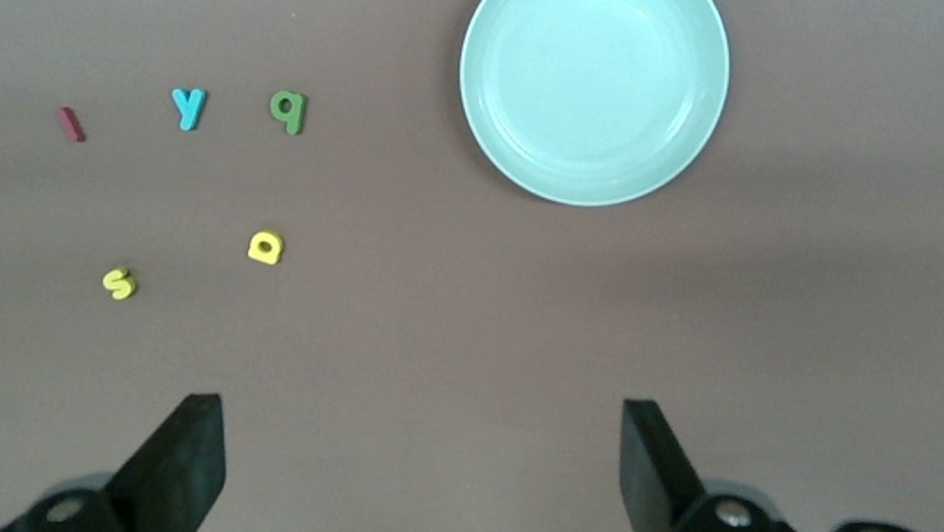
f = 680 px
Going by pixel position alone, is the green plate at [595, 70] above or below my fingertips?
above
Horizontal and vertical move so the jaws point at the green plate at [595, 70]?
right: 0.108 metres and up: 0.092 metres
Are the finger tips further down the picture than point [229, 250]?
yes
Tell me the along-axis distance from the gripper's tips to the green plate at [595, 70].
0.367 metres
